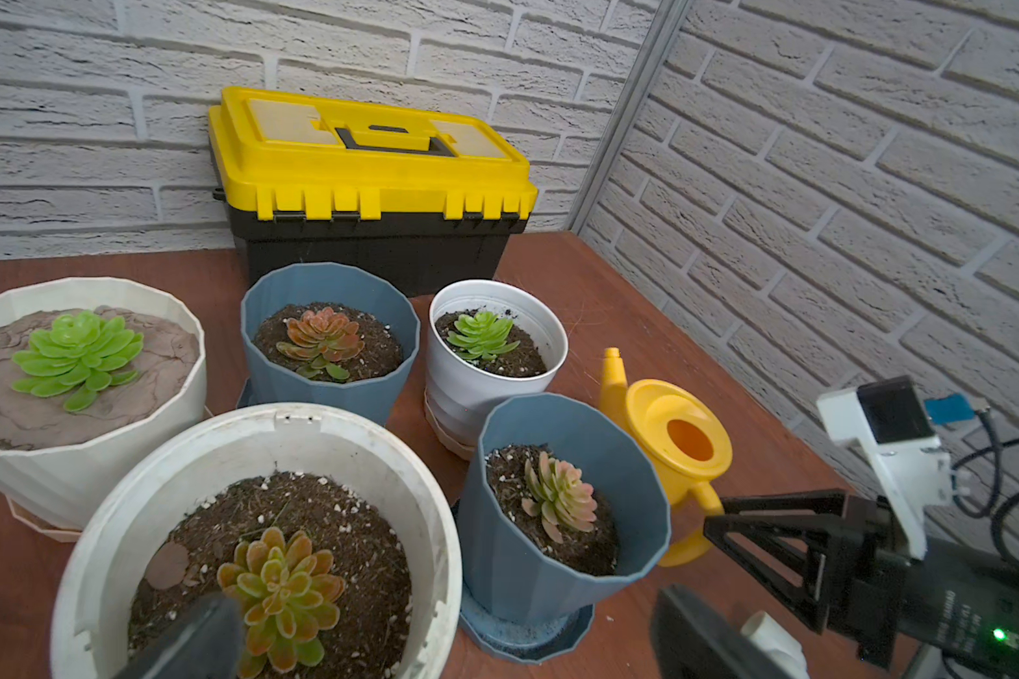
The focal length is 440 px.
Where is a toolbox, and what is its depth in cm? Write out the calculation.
Pixel: (401, 193)
Opposite edges: (221, 183), (531, 208)
Apparent size = √((531 - 221)² + (208 - 183)²) = 311 px
Real size ≈ 34.3 cm
Depth = focal length × real size / apparent size = 440 × 34.3 / 311 = 48.5 cm
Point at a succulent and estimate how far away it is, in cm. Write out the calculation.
Pixel: (72, 358)
Opposite edges: (53, 321), (97, 394)
Apparent size = √((97 - 53)² + (394 - 321)²) = 85 px
Real size ≈ 5.1 cm
Depth = focal length × real size / apparent size = 440 × 5.1 / 85 = 26.4 cm
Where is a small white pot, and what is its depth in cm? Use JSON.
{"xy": [59, 482], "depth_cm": 24.0}
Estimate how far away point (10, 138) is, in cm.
43.9
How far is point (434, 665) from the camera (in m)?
0.182
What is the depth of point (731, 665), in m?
0.070
